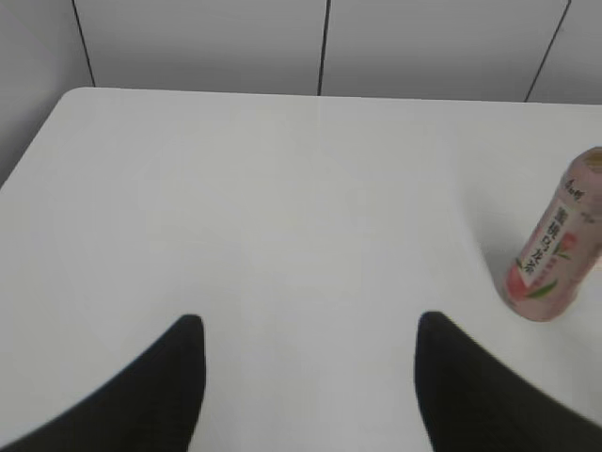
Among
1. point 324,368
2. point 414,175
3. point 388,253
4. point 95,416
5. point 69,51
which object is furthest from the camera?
point 69,51

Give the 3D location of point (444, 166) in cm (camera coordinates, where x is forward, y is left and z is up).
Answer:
(59.5, -18.4, 5.6)

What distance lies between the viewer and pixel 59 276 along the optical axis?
435 mm

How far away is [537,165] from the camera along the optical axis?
60.8cm

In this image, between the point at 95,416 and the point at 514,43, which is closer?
the point at 95,416

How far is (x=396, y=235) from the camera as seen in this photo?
500mm

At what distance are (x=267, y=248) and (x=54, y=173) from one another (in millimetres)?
271

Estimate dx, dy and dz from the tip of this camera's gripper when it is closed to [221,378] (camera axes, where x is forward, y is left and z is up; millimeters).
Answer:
(252, 66, -99)

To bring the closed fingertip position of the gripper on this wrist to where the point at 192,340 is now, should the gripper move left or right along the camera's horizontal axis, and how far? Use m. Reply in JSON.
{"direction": "left", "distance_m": 0.027}

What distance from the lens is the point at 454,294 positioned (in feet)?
1.470

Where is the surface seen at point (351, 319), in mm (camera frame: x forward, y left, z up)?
(419, -46, -99)

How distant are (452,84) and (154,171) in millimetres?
495

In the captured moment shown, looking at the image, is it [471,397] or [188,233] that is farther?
[188,233]

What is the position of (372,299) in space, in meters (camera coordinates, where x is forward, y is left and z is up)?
(0.437, -0.068, -0.085)

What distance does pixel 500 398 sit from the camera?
0.261ft

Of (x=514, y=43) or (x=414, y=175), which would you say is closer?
(x=414, y=175)

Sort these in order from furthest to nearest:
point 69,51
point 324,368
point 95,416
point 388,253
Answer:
point 69,51, point 388,253, point 324,368, point 95,416

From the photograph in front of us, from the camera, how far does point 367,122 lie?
65.9 cm

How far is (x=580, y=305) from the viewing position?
0.447 meters

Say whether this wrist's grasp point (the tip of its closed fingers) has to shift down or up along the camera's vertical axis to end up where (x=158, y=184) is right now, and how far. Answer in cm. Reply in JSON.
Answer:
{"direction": "up", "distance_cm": 6.5}

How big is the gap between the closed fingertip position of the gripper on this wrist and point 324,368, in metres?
0.281

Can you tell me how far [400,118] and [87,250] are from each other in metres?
0.450

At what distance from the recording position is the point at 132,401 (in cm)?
7.9

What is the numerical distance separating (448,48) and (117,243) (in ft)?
1.832

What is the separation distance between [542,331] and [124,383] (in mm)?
428

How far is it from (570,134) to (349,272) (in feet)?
1.418

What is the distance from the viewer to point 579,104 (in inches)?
28.76
